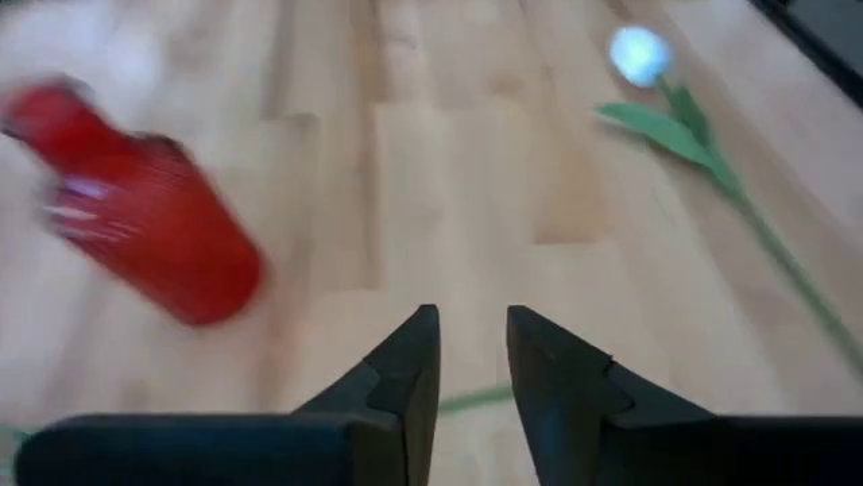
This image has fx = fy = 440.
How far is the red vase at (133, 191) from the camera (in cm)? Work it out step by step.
Actual span ≈ 5.6 cm
Opposite edges: (89, 254), (170, 140)
Span in the image = √((170 − 89)² + (254 − 140)²) = 140 px
Distance = focal length × actual span ÷ span in the image = 440 × 5.6 ÷ 140 = 17.6 cm
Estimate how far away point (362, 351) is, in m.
0.222
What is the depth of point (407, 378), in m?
0.068
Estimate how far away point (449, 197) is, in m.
0.273
